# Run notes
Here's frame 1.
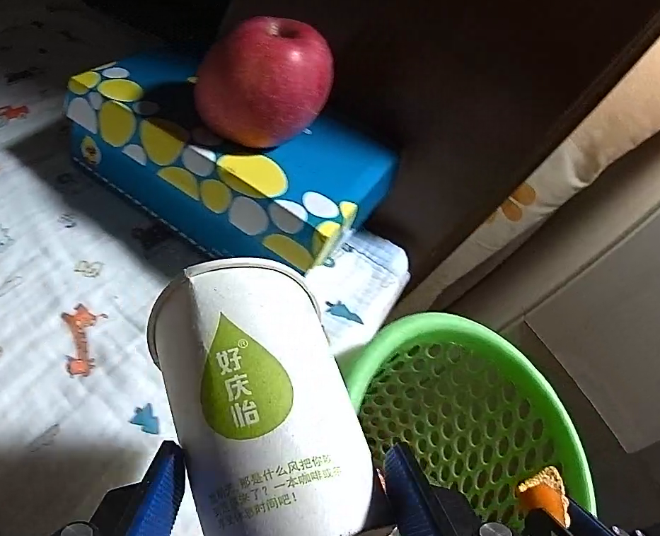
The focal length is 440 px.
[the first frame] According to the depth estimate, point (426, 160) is 36.5 cm from the camera.
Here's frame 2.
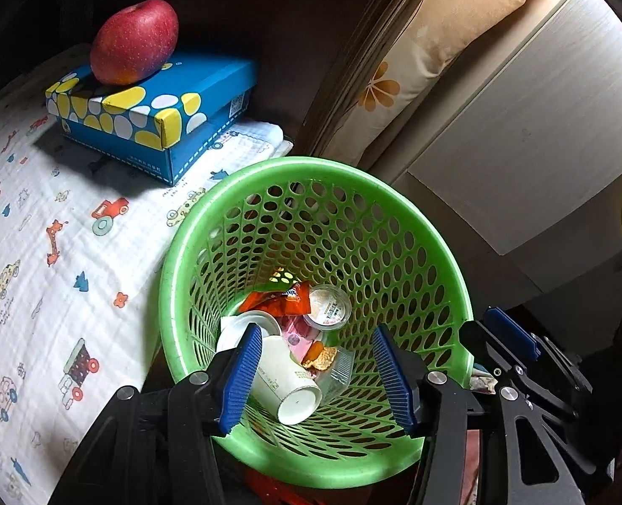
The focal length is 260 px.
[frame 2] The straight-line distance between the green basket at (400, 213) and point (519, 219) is 45.1 cm.
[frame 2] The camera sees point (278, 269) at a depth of 37.3 cm.
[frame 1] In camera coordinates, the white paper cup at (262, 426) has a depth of 9.9 cm.
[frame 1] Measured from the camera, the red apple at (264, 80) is 23.0 cm away.
